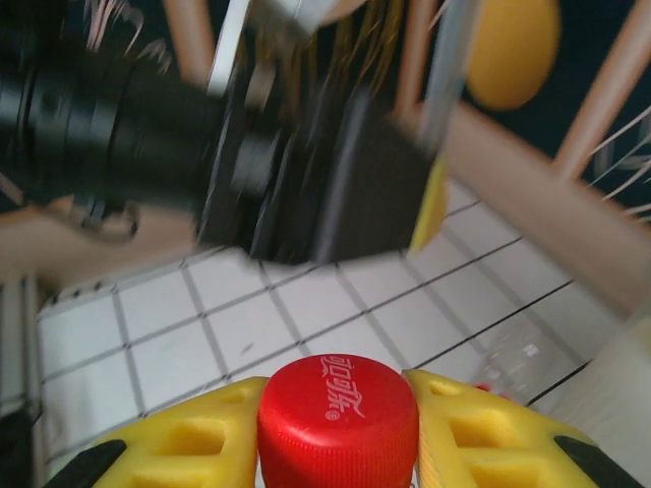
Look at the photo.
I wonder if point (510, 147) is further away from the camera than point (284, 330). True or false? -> True.
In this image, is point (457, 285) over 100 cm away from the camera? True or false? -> False.
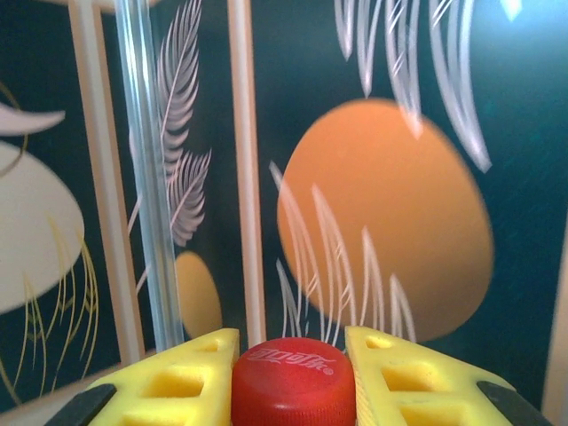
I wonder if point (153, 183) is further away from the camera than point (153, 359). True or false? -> True.
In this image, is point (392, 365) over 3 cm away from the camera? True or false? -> True.
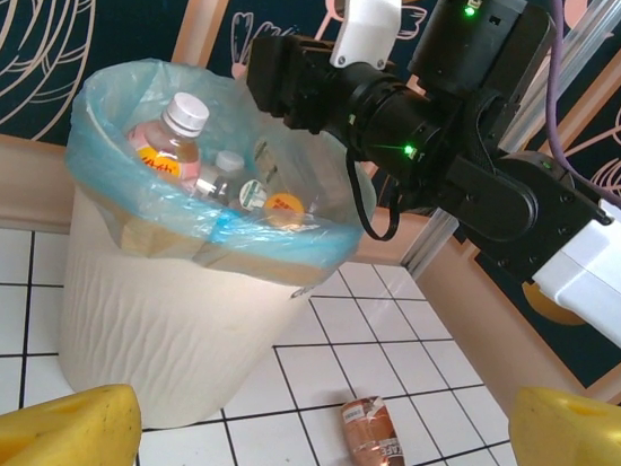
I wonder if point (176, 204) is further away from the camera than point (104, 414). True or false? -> True.
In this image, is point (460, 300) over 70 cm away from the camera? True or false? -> True.
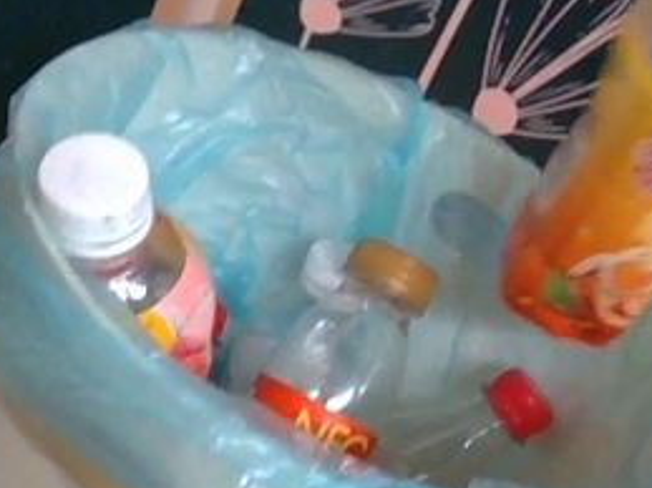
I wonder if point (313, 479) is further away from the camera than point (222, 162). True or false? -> False.
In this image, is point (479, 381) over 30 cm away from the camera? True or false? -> True.
